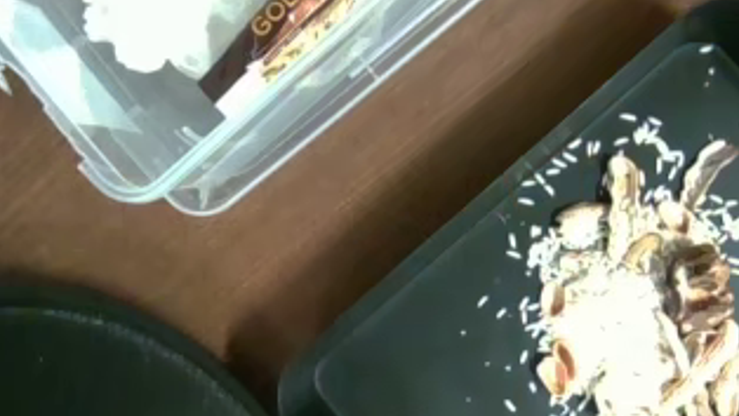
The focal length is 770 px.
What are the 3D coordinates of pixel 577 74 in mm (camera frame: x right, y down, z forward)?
(98, -63, 369)

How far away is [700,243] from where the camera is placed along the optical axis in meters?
0.351

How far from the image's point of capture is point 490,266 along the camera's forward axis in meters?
0.368

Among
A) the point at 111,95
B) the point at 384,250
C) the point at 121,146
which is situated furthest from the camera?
the point at 384,250

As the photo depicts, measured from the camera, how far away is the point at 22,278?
15.78 inches

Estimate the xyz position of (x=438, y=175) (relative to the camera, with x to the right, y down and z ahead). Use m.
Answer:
(0.033, -0.016, 0.376)

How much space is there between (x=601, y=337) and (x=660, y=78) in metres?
0.123

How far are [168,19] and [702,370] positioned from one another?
0.292 m

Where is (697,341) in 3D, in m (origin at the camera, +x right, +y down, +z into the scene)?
(0.147, 0.060, 0.342)

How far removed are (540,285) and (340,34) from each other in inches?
6.14

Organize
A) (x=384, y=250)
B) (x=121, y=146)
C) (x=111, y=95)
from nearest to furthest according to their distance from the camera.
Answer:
(x=121, y=146), (x=111, y=95), (x=384, y=250)

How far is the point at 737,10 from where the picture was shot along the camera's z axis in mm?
331

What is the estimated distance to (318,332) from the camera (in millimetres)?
381

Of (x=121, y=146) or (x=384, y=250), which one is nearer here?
(x=121, y=146)

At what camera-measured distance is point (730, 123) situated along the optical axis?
0.357 m

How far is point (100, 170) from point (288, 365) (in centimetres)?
12.9

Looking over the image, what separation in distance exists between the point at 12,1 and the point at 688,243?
327 mm

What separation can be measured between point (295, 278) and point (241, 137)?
92 millimetres

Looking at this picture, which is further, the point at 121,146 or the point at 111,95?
the point at 111,95

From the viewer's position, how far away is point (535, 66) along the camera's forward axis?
14.63 inches

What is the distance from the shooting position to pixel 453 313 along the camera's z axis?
370mm

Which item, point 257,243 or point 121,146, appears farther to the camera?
point 257,243

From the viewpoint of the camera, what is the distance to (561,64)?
14.57 inches
